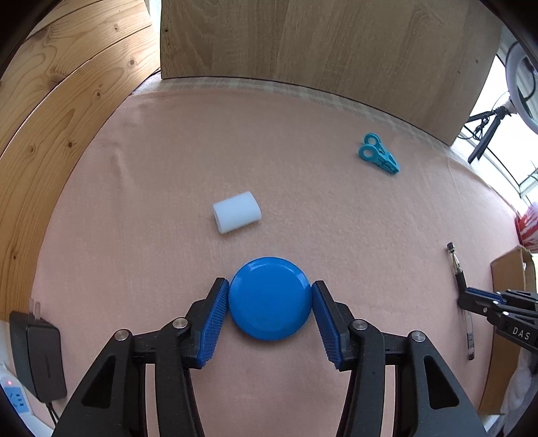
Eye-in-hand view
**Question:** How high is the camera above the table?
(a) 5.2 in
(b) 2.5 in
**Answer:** (a) 5.2 in

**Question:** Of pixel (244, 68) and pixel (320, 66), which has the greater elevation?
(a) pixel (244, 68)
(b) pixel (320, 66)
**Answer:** (b) pixel (320, 66)

